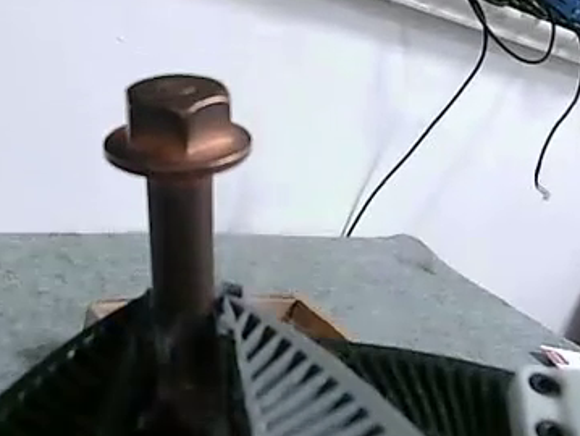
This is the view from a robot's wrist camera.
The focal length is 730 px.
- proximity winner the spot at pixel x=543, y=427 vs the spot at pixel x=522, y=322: The spot at pixel x=543, y=427.
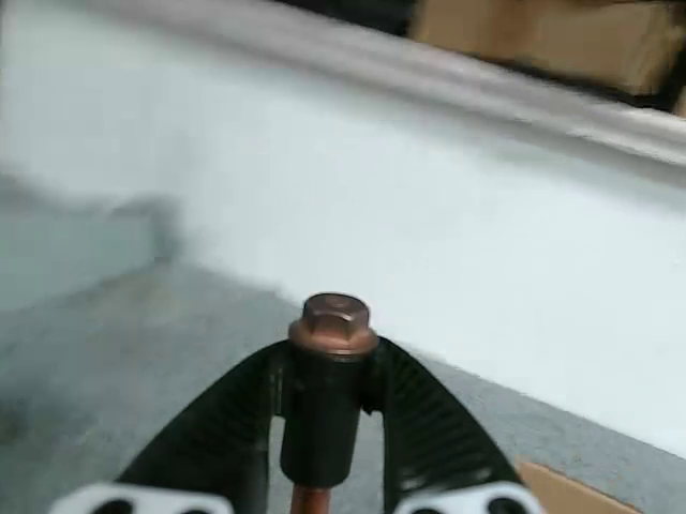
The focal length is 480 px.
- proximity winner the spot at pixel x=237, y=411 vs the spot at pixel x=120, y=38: The spot at pixel x=237, y=411.
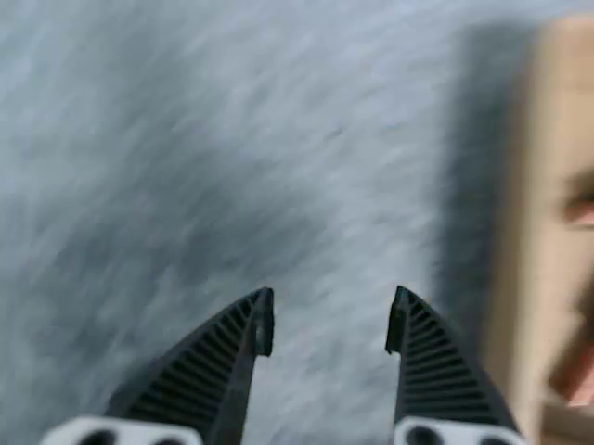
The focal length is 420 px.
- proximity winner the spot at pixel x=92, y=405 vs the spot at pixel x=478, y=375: The spot at pixel x=478, y=375.
